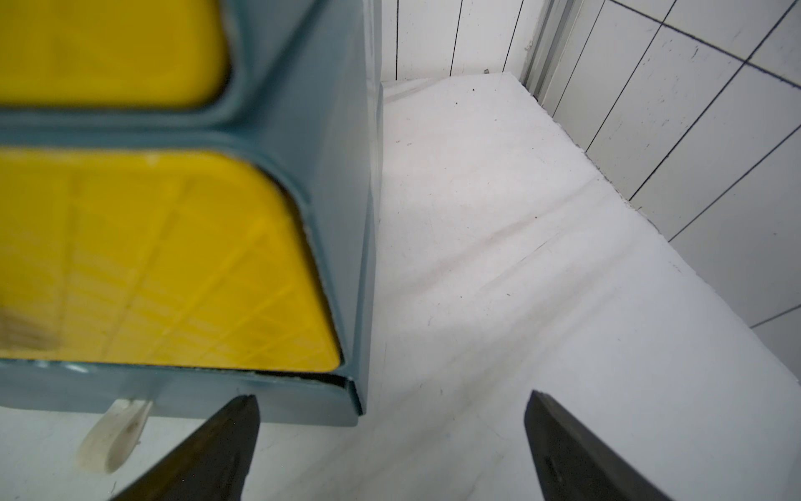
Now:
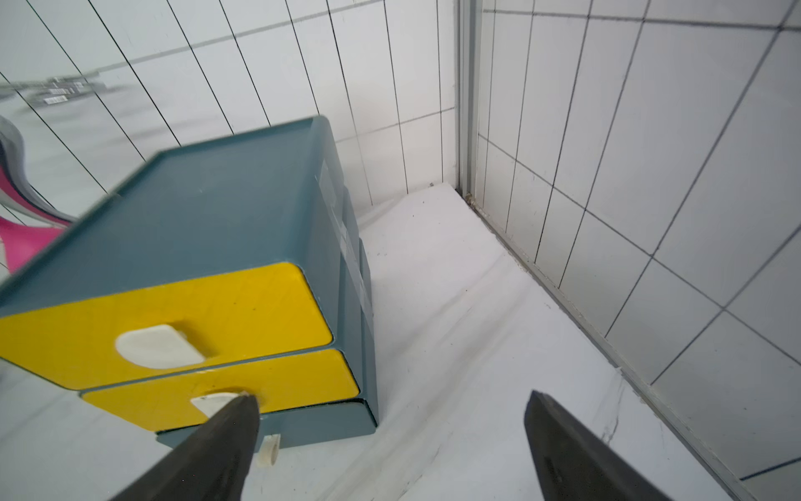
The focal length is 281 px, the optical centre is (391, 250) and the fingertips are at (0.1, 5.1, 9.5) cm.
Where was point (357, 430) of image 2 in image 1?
[325, 417]
